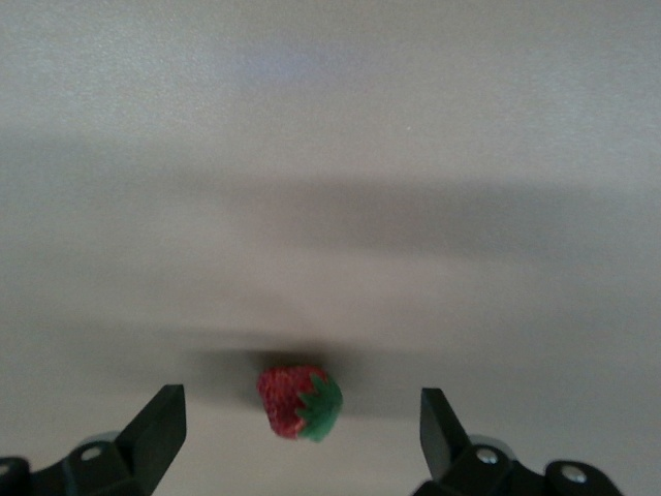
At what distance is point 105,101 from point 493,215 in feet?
0.527

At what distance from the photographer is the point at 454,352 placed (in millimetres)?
184

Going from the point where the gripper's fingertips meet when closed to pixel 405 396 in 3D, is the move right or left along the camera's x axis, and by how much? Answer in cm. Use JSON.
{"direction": "right", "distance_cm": 4.5}

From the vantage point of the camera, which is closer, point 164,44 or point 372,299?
point 164,44

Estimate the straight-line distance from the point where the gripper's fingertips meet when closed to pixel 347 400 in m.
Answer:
0.033

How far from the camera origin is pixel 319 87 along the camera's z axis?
15.2 cm

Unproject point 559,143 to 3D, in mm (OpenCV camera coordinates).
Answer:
(91, -43, 159)

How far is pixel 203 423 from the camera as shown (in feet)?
0.628

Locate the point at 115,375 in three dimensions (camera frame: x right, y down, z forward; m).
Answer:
(-0.101, 0.058, 0.184)

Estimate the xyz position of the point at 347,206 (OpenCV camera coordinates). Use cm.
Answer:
(0.6, -1.8, 16.5)

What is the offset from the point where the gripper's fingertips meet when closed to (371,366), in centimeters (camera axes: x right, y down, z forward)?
(2.8, -0.6, 2.1)

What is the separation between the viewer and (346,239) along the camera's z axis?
16.8 centimetres

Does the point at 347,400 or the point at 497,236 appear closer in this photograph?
the point at 497,236

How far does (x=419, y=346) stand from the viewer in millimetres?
182

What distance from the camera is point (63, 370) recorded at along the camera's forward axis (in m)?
0.183

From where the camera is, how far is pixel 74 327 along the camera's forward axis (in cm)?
17.7

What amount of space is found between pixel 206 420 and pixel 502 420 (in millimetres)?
144

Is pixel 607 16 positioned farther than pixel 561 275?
No

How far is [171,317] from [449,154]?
0.451 ft

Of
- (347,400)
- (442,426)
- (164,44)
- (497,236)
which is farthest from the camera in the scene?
(347,400)

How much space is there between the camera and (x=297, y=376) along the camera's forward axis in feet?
0.569

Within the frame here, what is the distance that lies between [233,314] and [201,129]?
79 millimetres

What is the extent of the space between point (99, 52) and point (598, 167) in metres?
0.200

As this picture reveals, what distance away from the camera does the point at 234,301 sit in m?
0.175

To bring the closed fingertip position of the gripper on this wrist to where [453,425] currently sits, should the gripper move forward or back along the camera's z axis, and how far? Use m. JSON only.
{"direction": "back", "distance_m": 0.044}

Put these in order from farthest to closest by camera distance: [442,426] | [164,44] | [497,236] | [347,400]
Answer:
[347,400]
[497,236]
[164,44]
[442,426]

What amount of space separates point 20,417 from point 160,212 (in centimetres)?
12.6
